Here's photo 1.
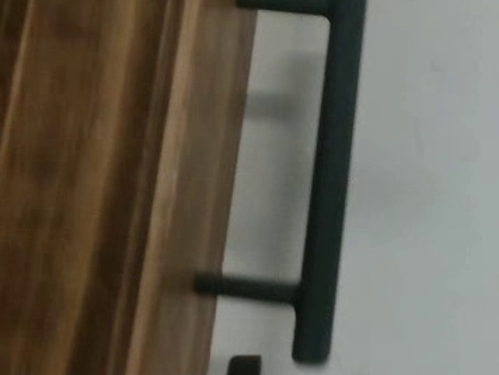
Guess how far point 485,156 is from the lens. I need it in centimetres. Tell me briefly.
The camera's distance to point 485,156 comes out to 40.9 cm.
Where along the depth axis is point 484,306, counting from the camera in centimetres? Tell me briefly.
The camera sees point 484,306 at a depth of 38.7 cm.
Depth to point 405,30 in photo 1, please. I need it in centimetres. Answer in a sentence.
Point 405,30 in photo 1 lies at roughly 43.5 cm from the camera.
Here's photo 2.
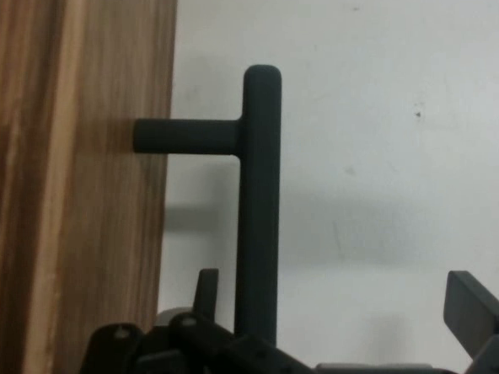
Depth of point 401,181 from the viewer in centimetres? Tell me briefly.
Looking through the camera, point 401,181 is about 26.1 cm away.
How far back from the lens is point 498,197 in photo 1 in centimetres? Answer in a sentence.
The camera is separated from point 498,197 in photo 1 by 40.2 cm.
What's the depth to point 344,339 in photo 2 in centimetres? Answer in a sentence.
The image puts point 344,339 in photo 2 at a depth of 24.9 cm.
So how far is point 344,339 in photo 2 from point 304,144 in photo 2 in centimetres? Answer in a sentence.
The distance of point 344,339 in photo 2 from point 304,144 in photo 2 is about 10.1 cm.
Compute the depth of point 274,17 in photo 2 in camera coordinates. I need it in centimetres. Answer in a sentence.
The estimated depth of point 274,17 in photo 2 from the camera is 28.8 cm.
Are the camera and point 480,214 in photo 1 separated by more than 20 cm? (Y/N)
Y
